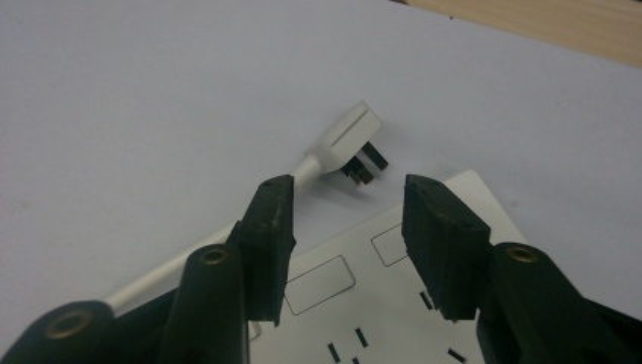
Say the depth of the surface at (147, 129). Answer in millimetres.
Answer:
~195 mm.
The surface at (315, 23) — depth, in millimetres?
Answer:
~223 mm.
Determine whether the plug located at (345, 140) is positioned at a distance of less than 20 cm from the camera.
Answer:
Yes.
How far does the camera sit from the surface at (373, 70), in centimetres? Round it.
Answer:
~21 cm.
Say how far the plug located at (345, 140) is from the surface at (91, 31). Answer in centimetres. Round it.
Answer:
~20 cm.
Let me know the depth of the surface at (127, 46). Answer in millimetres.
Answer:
~219 mm.
